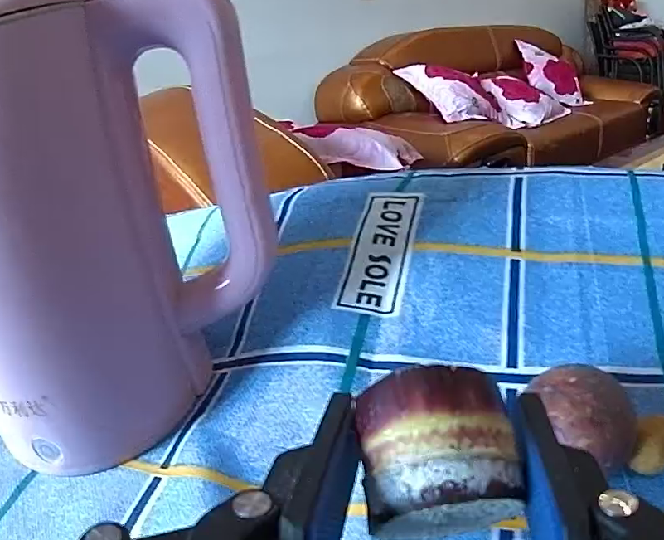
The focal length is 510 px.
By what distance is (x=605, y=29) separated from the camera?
3.126 m

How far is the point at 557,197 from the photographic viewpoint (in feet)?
0.966

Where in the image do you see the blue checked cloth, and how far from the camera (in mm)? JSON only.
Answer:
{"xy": [614, 294], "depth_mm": 240}

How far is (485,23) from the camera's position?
9.573 feet

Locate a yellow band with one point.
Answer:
[440,451]

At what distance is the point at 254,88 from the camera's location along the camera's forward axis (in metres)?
2.244

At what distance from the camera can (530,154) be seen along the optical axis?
1.976 m

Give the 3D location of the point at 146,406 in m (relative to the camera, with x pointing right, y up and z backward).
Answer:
(-0.093, -0.065, -0.230)

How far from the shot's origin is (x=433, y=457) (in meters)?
0.087

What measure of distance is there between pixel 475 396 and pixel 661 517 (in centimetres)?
4.4

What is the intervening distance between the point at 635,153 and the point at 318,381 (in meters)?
1.762

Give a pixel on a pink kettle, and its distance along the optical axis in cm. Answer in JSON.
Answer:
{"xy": [59, 227], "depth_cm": 18.7}

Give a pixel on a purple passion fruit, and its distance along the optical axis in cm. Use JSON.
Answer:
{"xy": [585, 414], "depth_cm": 15.4}

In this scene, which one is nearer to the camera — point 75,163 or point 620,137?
point 75,163

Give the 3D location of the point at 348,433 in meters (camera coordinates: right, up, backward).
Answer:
(0.003, -0.034, -0.103)

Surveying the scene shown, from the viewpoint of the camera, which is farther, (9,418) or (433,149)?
(433,149)

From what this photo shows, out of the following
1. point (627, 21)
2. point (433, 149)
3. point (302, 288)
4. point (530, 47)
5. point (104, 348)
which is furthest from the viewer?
point (627, 21)

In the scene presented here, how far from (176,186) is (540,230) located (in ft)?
2.675

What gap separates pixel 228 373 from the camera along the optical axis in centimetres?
27.2

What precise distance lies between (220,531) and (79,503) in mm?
175

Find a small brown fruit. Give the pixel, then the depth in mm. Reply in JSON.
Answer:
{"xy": [660, 445], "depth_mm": 157}

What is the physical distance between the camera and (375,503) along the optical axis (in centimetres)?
9.0
